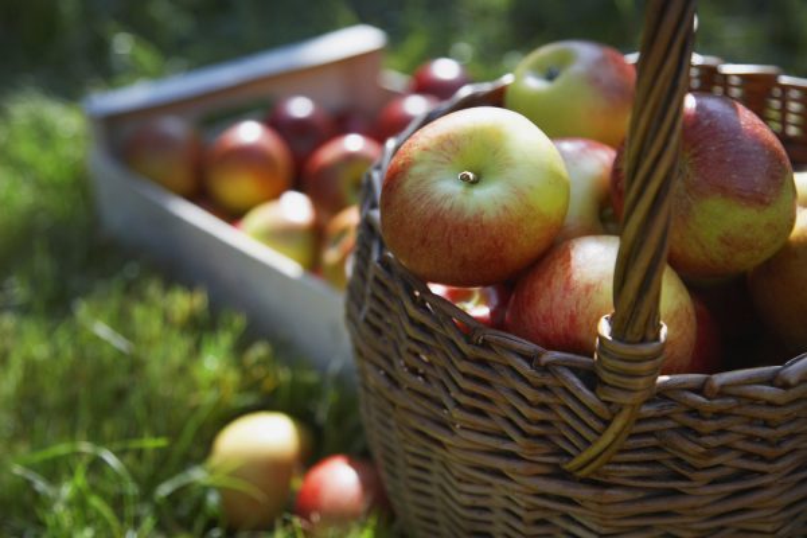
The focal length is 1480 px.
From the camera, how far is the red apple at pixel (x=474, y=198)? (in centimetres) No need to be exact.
It's roughly 63 cm from the lens.

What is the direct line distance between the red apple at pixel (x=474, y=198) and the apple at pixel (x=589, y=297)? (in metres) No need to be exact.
Somewhere around 0.06 m.

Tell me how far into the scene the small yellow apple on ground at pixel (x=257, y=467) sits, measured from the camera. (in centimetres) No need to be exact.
78 cm, roughly.

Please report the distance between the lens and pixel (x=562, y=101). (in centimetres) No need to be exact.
Estimated at 76 cm.

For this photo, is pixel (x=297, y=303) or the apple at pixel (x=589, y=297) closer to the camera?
The apple at pixel (x=589, y=297) sits closer.

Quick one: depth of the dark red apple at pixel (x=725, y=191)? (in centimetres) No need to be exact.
Around 63 cm.

